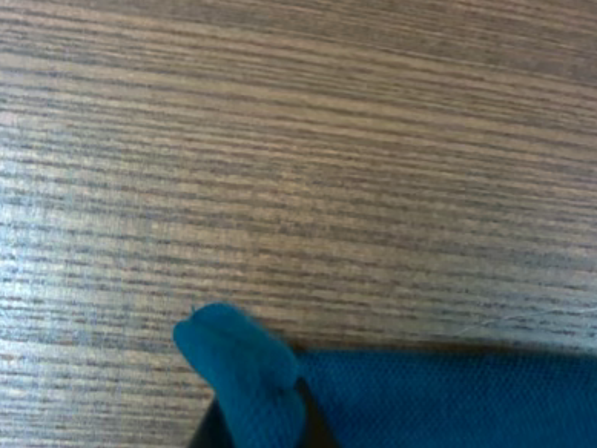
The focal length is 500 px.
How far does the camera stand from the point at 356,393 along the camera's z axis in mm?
108

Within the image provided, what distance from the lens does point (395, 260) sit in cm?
11.5

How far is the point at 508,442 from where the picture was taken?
0.11m

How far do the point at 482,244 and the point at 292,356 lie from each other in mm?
53

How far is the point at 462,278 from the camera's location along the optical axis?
118mm

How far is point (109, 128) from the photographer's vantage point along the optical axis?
10.7 cm

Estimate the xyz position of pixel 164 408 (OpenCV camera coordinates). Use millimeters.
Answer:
(-27, 38, 100)

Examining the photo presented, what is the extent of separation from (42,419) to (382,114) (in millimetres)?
100

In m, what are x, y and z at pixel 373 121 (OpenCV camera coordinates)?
(0.018, -0.024, 0.120)

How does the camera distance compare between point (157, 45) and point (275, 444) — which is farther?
point (157, 45)

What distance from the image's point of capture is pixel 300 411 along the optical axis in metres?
0.08

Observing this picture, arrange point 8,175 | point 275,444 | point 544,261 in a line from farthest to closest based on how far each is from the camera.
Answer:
point 544,261 → point 8,175 → point 275,444

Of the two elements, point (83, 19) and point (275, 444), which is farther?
point (83, 19)

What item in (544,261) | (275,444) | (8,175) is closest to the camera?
(275,444)

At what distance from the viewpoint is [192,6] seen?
0.12 m

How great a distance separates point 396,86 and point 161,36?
57mm

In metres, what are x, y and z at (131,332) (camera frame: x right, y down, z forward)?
(-0.035, 0.022, 0.101)

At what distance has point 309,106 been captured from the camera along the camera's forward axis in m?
0.12

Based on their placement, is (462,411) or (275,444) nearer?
(275,444)

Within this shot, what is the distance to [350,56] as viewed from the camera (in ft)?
0.40

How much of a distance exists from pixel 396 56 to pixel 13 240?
9.7cm

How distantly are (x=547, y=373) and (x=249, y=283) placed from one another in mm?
71

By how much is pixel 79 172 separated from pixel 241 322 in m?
0.05
